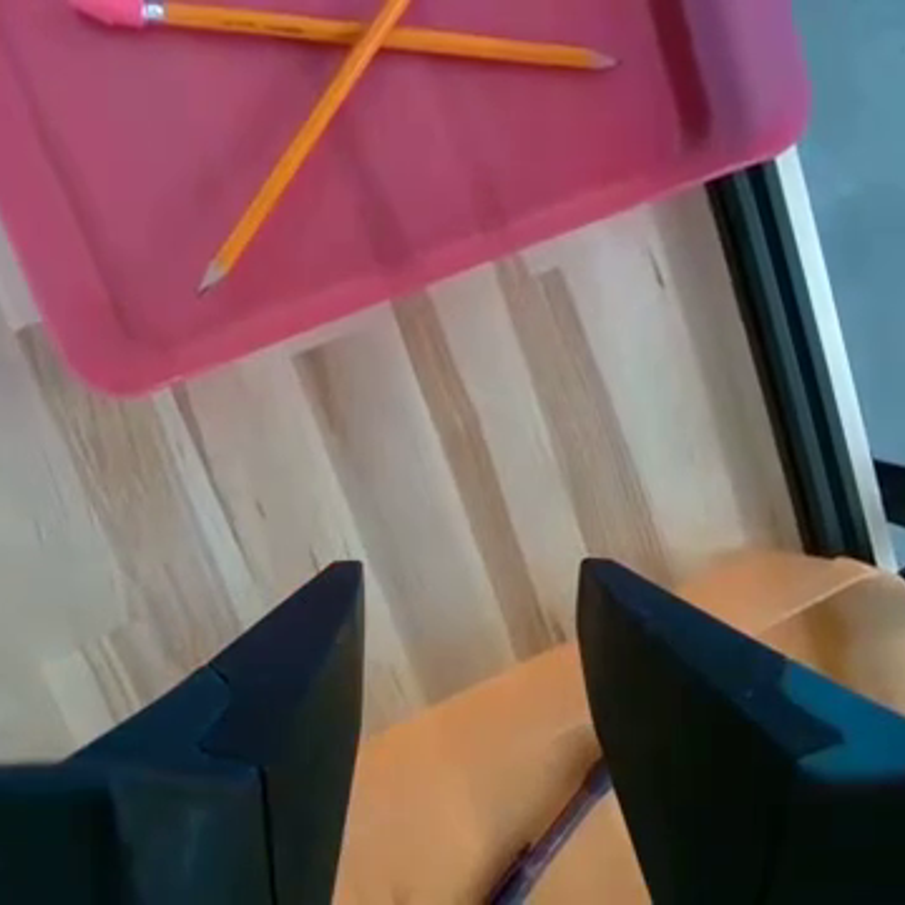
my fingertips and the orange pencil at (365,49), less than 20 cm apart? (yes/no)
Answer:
No
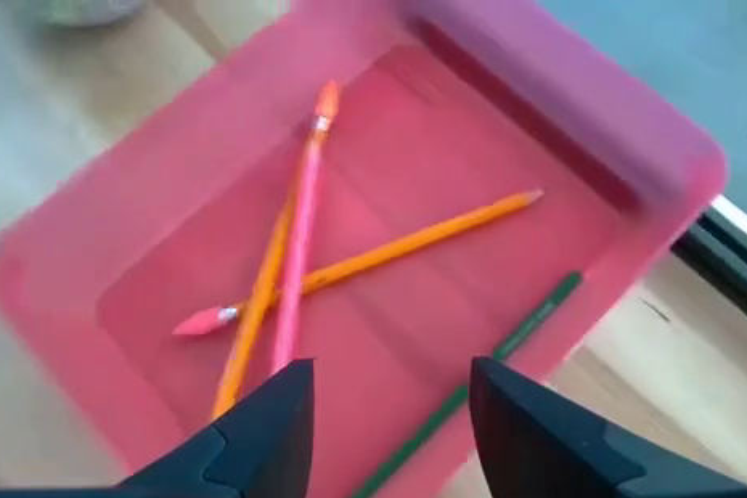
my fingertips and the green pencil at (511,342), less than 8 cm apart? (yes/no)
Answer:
No
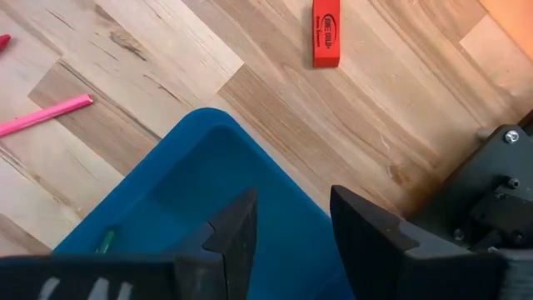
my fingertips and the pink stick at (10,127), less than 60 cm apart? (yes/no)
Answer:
Yes
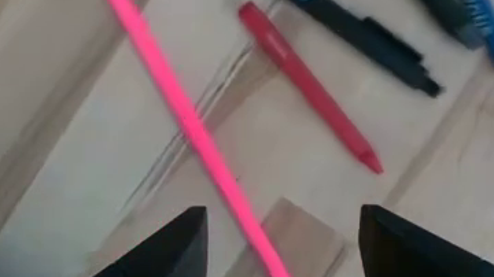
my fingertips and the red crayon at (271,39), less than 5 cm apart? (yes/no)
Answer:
No
